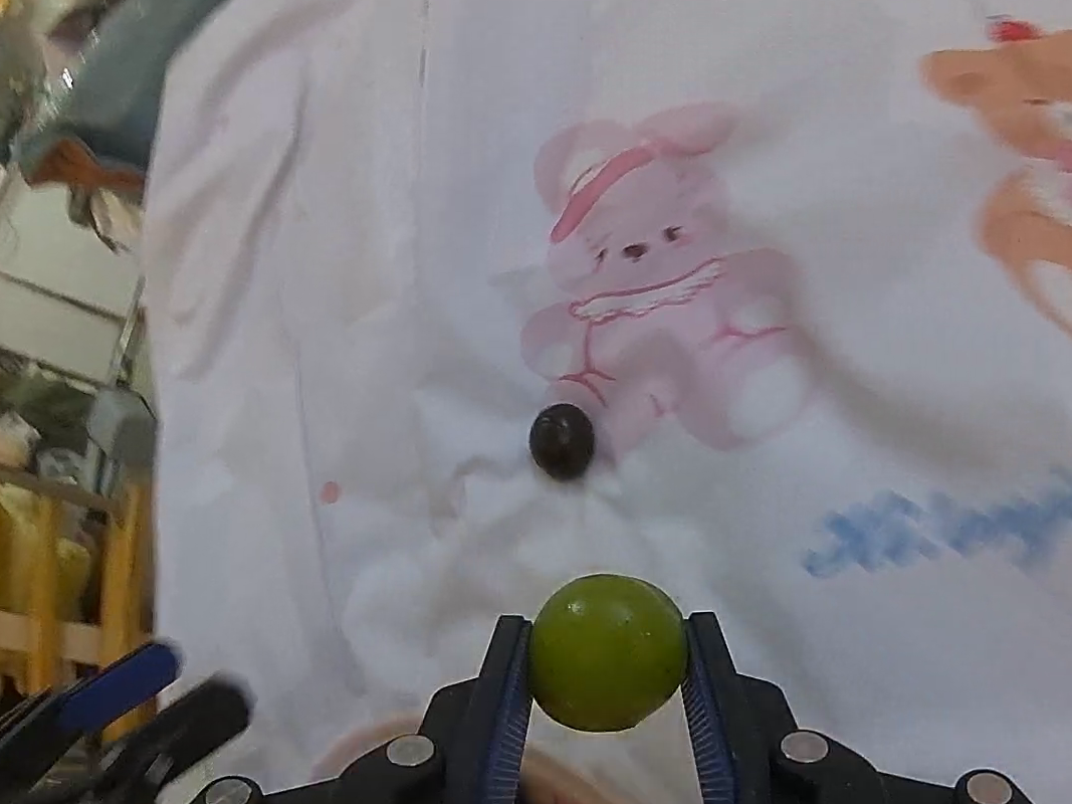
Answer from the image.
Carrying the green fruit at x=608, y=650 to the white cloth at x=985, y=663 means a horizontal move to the right in the frame.
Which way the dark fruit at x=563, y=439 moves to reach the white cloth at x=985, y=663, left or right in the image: right.
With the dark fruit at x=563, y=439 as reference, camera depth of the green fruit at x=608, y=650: closer.
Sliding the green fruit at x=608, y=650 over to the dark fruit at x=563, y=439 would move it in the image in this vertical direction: up.
